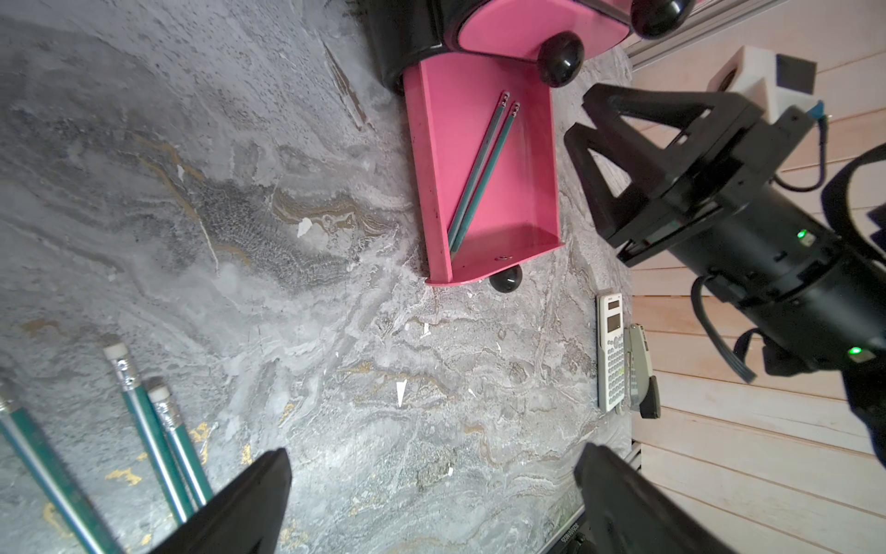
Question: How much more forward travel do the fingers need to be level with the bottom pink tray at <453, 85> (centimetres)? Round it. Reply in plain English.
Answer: 23 cm ahead.

